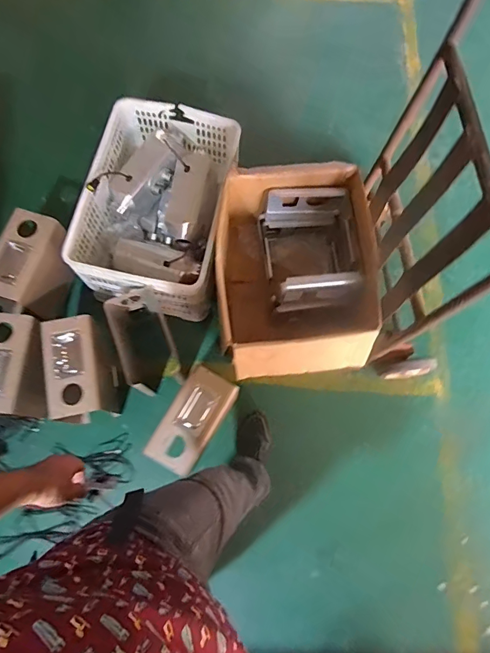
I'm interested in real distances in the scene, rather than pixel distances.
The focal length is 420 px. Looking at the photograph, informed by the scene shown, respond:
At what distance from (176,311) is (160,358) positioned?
165mm

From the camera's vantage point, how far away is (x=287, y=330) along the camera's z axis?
1.468 metres

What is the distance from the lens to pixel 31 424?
1.348 metres

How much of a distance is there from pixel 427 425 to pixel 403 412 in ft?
0.285

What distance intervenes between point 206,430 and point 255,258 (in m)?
0.615

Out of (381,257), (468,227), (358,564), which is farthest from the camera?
(358,564)

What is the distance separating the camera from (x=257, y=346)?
1.159 metres

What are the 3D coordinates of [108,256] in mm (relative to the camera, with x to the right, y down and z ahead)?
(-462, -239, 1445)

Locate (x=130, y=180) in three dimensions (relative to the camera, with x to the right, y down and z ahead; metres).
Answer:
(-0.368, -0.471, 1.376)

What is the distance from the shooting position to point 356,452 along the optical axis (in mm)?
1511

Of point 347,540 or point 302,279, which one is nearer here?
point 302,279

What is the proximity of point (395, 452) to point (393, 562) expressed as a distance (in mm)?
345

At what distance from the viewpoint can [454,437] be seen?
4.741ft

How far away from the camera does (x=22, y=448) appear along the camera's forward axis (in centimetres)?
132.4

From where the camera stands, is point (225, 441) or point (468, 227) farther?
point (225, 441)

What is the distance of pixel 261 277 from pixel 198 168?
40.7cm

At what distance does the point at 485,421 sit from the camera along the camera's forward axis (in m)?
1.440

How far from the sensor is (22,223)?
50.70 inches

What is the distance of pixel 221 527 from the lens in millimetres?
786

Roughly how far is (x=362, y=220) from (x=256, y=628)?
125.5cm

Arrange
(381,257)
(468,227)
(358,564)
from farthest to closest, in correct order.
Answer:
(358,564) > (381,257) > (468,227)

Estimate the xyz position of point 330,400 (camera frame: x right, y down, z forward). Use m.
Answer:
(0.313, 0.271, 1.548)

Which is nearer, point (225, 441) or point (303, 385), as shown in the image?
point (225, 441)
